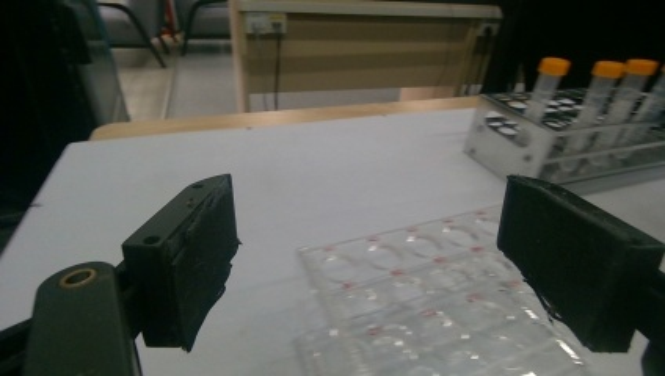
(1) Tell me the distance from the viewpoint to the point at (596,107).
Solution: ~12.9 in
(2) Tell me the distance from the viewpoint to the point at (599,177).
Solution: ~15.3 in
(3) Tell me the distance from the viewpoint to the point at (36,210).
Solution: ~11.3 in
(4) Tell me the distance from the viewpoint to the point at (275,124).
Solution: ~20.0 in
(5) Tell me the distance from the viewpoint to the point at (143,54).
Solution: ~136.9 in
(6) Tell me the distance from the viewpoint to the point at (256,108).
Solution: ~64.9 in
